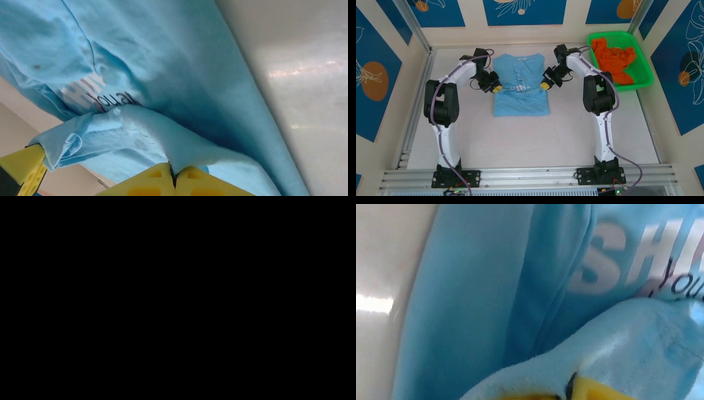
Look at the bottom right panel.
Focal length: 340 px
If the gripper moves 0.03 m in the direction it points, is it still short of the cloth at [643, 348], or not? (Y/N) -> Y.
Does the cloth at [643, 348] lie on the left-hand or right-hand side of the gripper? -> Right.
